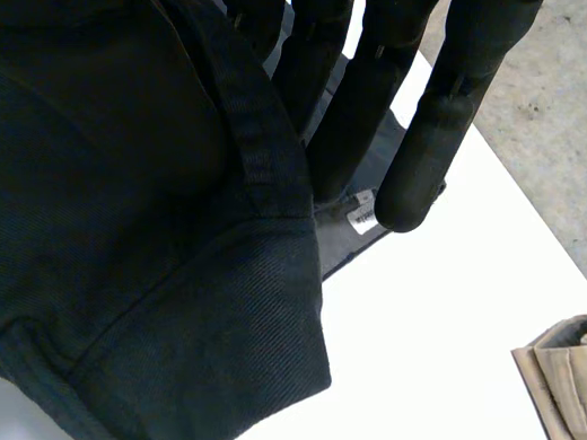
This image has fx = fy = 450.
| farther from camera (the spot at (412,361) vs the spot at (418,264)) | the spot at (418,264) |
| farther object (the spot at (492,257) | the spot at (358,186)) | the spot at (492,257) |
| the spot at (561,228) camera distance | 66.7 centimeters |
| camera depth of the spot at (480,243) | 44.3 centimeters |
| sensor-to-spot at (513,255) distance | 48.8 centimeters |
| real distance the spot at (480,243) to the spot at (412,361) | 21.1 centimeters |
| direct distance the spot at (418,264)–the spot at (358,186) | 7.4 centimeters |
